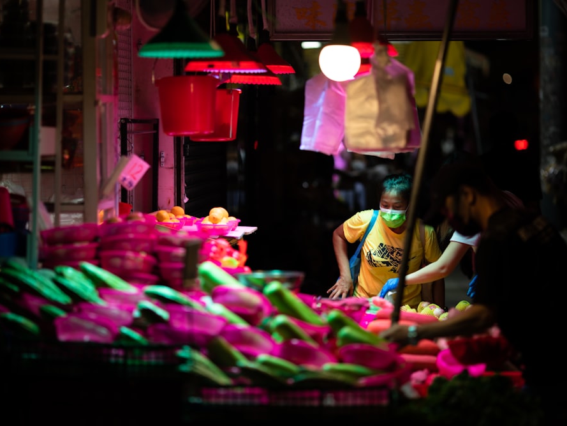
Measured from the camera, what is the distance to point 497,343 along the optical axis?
3506mm

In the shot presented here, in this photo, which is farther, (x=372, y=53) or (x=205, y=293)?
(x=372, y=53)

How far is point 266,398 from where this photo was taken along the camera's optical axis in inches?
106

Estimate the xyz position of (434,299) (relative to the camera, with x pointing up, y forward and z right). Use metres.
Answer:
(-0.66, 5.78, 1.14)

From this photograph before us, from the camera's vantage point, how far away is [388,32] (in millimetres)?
6013

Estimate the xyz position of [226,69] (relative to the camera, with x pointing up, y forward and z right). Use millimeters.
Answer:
(784, 4198, -315)

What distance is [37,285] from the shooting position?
331 cm

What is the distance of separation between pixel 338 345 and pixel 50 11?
12.5ft

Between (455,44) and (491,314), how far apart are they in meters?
8.02

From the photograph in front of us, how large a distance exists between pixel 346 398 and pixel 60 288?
1410 mm

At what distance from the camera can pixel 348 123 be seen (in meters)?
3.62

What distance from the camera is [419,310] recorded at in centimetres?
521

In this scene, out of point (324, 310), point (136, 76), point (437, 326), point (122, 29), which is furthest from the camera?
point (136, 76)

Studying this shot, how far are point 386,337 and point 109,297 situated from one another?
1.19 m

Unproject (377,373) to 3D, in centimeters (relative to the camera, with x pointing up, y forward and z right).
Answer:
(-61, 290, 36)

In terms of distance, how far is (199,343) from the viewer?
2956 mm

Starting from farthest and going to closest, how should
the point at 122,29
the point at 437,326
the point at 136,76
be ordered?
the point at 136,76 > the point at 122,29 > the point at 437,326

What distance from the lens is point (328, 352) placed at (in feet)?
9.88

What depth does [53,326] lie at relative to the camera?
317 cm

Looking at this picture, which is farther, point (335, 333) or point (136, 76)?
point (136, 76)

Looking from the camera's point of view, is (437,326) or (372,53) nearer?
(437,326)

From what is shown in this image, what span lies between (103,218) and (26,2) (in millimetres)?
1458

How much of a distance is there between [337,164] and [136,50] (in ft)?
30.3
